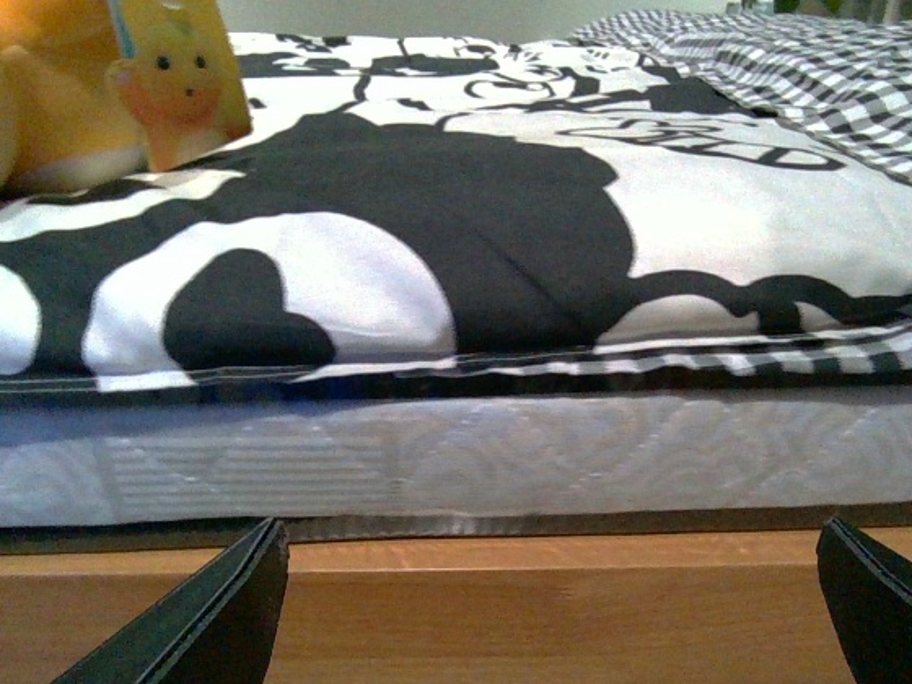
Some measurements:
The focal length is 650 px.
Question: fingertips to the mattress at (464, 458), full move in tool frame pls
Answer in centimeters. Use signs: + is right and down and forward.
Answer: (-1.9, 7.1, 12.1)

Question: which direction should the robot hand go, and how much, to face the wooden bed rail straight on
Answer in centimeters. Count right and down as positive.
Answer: (-0.1, 15.6)

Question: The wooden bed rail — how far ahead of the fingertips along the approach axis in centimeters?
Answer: 10.2

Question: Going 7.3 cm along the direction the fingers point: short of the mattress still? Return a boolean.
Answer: true

